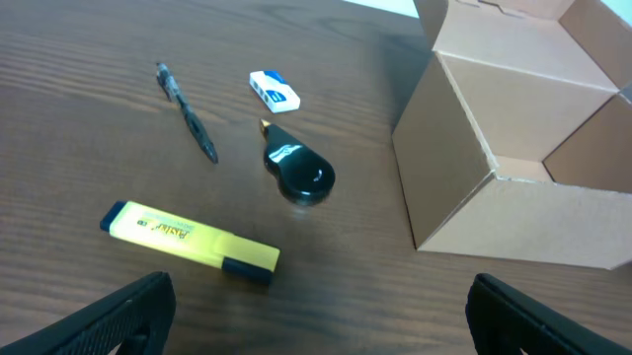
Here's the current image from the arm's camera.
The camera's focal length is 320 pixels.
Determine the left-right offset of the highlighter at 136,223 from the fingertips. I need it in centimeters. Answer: My estimate is 11.7 centimeters left.
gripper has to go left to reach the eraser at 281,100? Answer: yes
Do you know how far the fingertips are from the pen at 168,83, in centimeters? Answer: Roughly 28.1 centimeters.
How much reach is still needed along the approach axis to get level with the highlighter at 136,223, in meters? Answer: Something like 0.101 meters.
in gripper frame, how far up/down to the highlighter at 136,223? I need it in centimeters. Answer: It's 4.5 centimeters down in the gripper's frame.
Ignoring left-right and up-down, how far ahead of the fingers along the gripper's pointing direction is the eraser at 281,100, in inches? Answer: Roughly 9.6 inches ahead of the tips.
